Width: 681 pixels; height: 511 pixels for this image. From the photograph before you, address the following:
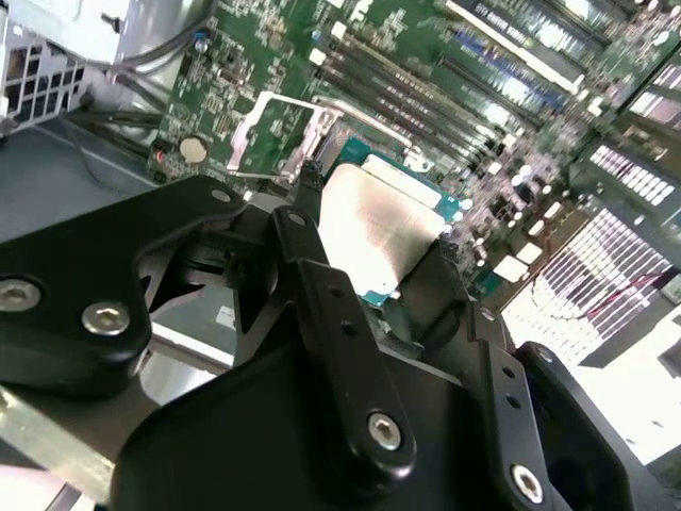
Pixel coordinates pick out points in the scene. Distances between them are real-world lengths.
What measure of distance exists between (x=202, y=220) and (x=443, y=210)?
0.266 ft

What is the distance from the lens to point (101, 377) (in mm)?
59

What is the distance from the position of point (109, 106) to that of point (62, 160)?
59 millimetres

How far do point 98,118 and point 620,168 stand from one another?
0.379 m

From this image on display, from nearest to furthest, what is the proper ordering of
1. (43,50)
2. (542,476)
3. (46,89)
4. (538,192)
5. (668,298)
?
1. (542,476)
2. (668,298)
3. (43,50)
4. (46,89)
5. (538,192)

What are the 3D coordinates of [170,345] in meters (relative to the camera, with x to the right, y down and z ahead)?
(-0.092, 0.050, 0.231)

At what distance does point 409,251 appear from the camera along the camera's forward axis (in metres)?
0.149

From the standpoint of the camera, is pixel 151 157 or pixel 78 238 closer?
pixel 78 238

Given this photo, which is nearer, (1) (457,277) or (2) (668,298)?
(1) (457,277)

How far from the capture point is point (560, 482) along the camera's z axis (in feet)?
0.289

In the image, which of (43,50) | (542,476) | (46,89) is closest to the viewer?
(542,476)

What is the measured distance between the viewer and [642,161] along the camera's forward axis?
0.259 metres

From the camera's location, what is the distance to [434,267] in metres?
0.142

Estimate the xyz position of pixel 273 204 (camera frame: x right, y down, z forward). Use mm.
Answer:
(-19, -14, 121)

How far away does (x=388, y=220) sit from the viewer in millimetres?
142

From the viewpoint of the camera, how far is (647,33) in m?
0.276

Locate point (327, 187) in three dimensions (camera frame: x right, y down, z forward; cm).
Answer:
(-0.4, -2.1, 13.7)

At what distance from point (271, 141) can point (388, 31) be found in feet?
0.372

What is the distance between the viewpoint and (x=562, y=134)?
312 mm

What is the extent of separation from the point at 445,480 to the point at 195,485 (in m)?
0.038

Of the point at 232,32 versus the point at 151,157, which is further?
the point at 151,157

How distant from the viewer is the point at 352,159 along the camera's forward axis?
134 millimetres

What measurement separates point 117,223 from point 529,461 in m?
0.086
